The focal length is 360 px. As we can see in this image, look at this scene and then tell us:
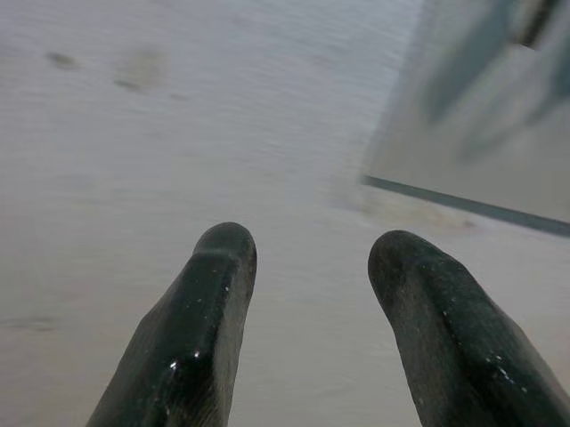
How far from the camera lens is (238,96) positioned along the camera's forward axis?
20.3cm

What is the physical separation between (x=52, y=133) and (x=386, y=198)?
0.206 m

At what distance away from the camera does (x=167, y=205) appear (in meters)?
0.229

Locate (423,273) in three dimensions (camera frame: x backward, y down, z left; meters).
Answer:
(-0.076, 0.013, -0.028)

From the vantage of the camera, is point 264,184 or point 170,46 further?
point 264,184

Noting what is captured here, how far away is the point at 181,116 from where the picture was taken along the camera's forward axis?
204mm

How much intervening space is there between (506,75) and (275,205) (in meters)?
0.162

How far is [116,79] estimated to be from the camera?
18.9 centimetres

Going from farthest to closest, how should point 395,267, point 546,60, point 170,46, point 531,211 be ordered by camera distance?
point 531,211
point 546,60
point 170,46
point 395,267

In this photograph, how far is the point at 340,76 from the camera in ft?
0.676

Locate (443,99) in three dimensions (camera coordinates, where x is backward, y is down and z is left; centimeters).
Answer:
(-22.0, -6.9, -9.4)

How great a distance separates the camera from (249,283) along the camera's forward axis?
8.9 cm

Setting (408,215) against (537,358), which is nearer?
(537,358)

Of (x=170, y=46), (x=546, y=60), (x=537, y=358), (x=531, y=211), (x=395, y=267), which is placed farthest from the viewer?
(x=531, y=211)

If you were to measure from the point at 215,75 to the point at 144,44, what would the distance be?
0.037 meters

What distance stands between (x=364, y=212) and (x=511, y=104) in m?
0.114

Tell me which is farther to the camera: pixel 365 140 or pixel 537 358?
pixel 365 140

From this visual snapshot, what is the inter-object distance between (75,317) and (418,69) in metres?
0.280

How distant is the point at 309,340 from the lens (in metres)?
0.303

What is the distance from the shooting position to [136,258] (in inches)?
9.55

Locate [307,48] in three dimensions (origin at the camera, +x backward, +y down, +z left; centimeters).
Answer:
(-19.6, -8.9, -1.1)

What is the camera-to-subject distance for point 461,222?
0.272 m

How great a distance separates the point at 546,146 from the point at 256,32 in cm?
21.0
